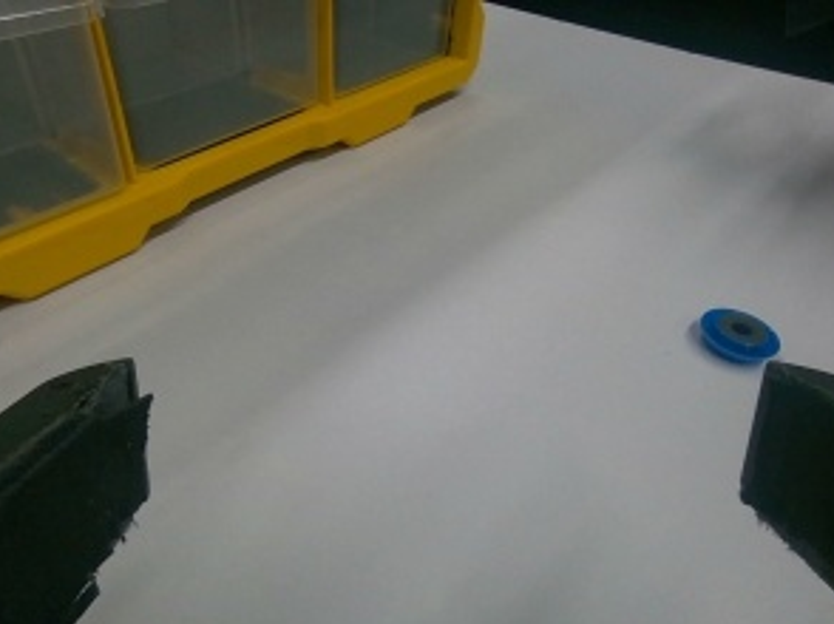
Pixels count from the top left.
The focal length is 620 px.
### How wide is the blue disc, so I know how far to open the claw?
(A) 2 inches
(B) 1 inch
(B) 1 inch

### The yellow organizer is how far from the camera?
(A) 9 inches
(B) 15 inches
(A) 9 inches

